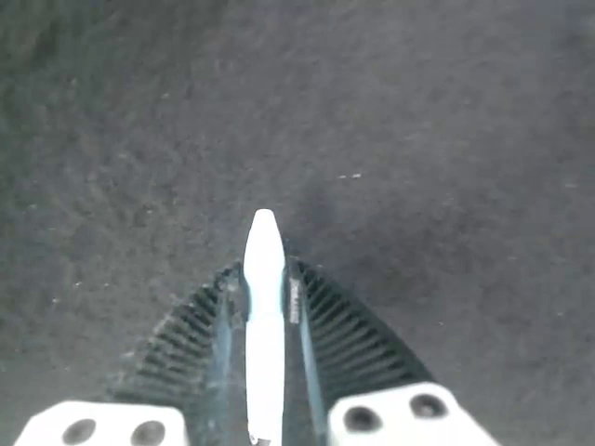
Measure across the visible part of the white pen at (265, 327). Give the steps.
Real size ≈ 1.2 cm
Edges: (245, 327), (284, 327)
Size in the image = 284 − 245 = 39 px
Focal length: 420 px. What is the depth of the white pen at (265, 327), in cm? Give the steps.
Distance from the camera = focal length × real size / size in the image = 420 × 1.2 / 39 = 12.9 cm
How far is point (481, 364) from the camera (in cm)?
16.4
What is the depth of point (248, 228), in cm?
13.9
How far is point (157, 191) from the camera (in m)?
0.133
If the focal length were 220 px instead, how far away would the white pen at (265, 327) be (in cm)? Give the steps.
Distance from the camera = focal length × real size / size in the image = 220 × 1.2 / 39 = 6.8 cm
